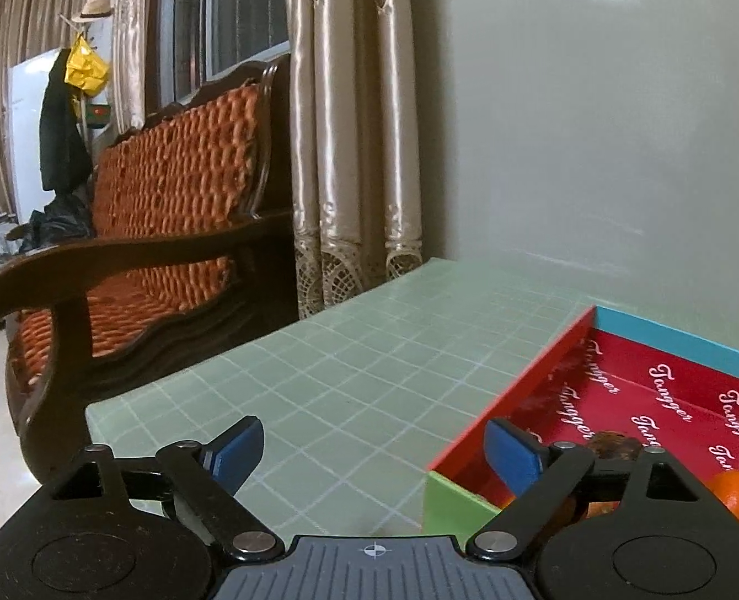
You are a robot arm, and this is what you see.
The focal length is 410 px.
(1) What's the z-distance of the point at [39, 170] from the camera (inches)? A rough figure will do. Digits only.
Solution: 63
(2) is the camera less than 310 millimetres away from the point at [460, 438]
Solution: yes
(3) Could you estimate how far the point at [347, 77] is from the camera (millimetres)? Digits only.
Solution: 561
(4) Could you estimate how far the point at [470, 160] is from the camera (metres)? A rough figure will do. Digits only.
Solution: 0.62
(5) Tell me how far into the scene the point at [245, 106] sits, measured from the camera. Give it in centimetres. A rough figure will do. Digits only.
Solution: 73
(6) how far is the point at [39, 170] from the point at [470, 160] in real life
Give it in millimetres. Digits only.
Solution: 2212
